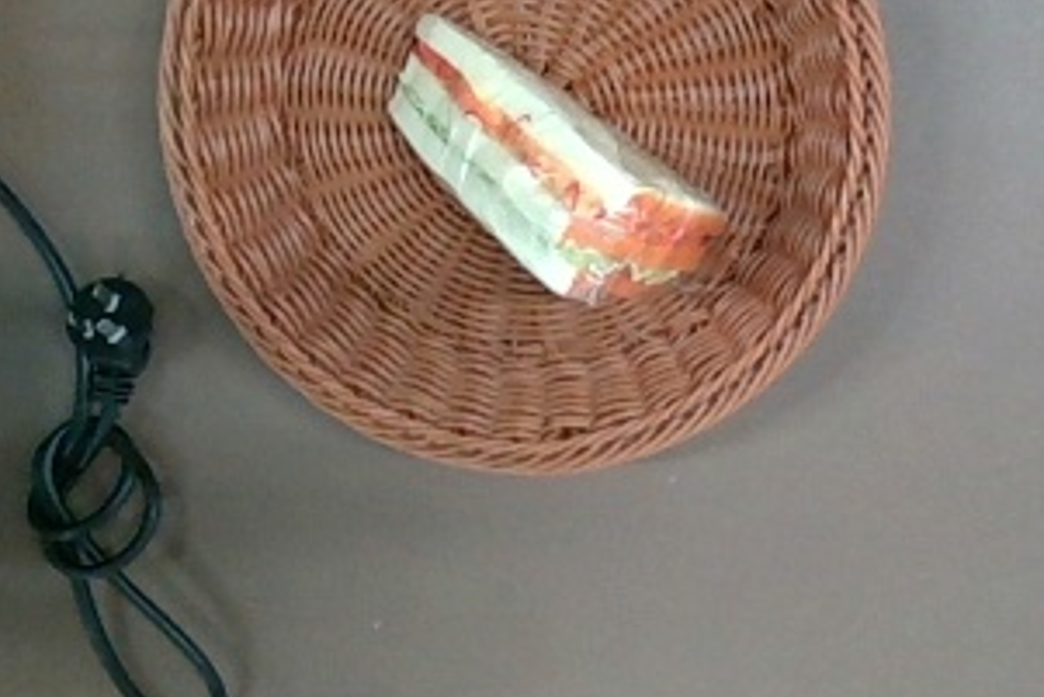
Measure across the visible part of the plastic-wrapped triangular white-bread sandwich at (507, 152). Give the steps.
Actual size ≈ 14.0 cm
Opposite edges: (404, 76), (675, 276)
Apparent size = sqrt((675 - 404)^2 + (276 - 76)^2) = 337 px
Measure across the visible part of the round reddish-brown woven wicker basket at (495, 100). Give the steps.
Actual size ≈ 29.1 cm
Opposite edges: (161, 100), (886, 100)
Apparent size = 886 - 161 = 725 px
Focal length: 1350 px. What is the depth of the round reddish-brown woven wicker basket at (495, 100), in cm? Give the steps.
Distance from the camera = focal length * actual size / apparent size = 1350 * 29.1 / 725 = 54.2 cm
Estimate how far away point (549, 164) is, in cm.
48.8
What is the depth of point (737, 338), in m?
0.564
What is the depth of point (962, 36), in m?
0.575
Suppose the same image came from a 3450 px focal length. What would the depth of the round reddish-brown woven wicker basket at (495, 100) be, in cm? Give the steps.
Distance from the camera = focal length * actual size / apparent size = 3450 * 29.1 / 725 = 138.5 cm
